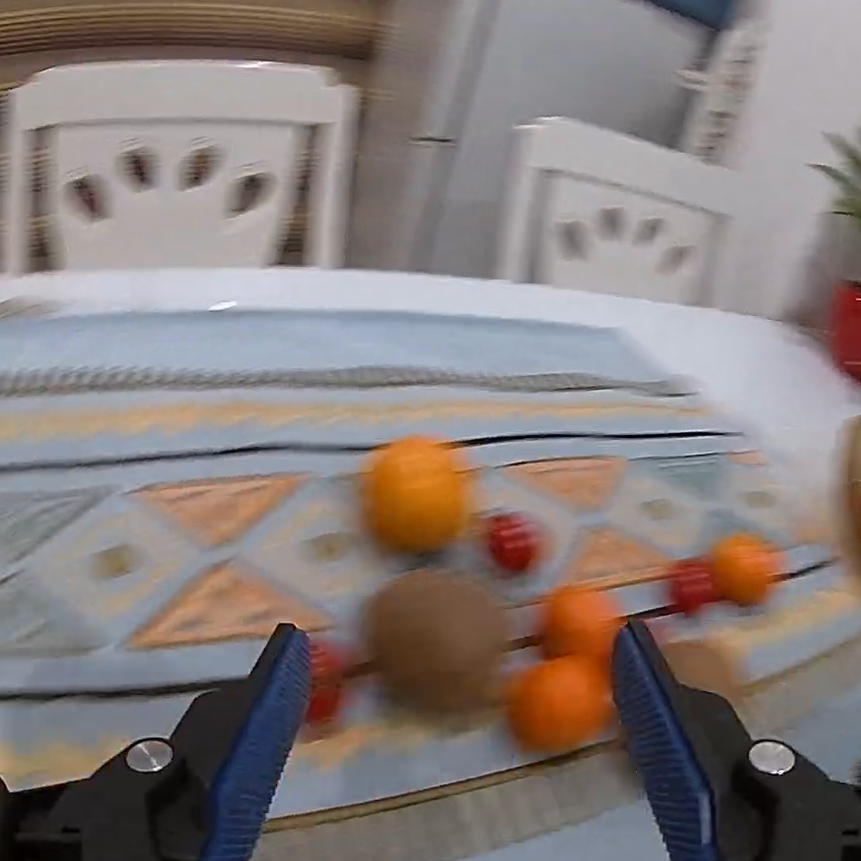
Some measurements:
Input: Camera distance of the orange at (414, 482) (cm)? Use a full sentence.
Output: In this image, the depth of the orange at (414, 482) is roughly 28.0cm.
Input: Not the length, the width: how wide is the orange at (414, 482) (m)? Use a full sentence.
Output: Width-wise, the orange at (414, 482) comes in at 0.048m.
